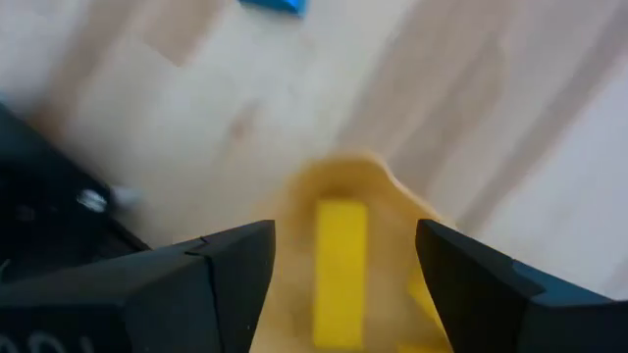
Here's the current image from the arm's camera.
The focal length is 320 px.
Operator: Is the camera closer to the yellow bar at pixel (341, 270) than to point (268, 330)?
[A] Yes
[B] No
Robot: [A] Yes
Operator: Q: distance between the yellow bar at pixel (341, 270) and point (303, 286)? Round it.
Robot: 4cm.
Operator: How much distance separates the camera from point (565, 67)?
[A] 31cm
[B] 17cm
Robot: [B] 17cm
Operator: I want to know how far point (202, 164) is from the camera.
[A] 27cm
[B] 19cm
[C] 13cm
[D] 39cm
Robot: [B] 19cm
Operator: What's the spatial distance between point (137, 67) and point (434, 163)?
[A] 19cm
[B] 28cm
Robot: [A] 19cm
